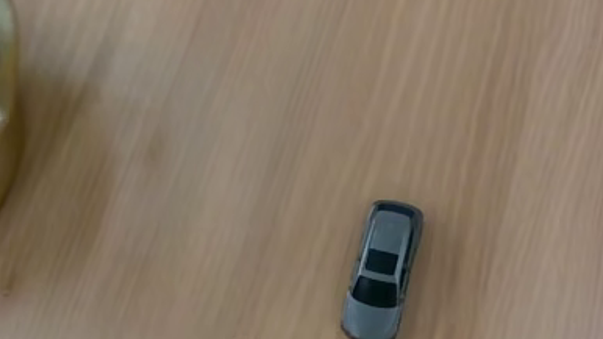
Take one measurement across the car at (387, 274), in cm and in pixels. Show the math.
Real size ≈ 2.5 cm
Endpoints: (354, 267), (408, 279)
Size in pixels = sqrt((408 - 354)^2 + (279 - 267)^2) = 55 px
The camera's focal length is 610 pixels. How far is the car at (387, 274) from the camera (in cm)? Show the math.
Depth = focal length * real size / size in pixels = 610 * 2.5 / 55 = 27.7 cm
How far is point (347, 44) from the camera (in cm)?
32.3
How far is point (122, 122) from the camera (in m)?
0.32
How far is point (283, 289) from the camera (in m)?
0.29
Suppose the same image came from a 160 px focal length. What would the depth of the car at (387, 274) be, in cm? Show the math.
Depth = focal length * real size / size in pixels = 160 * 2.5 / 55 = 7.3 cm
